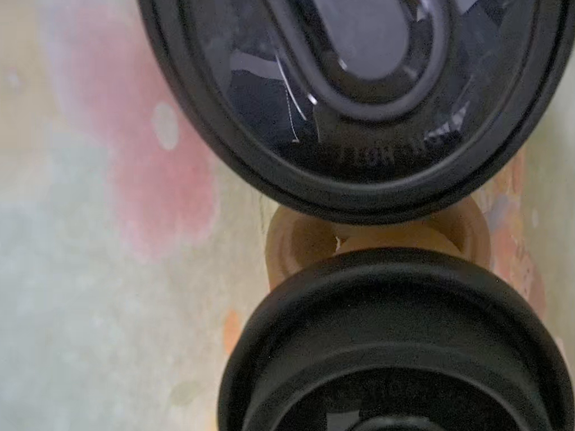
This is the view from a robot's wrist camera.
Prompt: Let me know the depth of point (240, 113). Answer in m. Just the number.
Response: 0.081

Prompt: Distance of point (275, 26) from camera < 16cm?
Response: Yep

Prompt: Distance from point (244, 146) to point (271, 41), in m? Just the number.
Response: 0.020

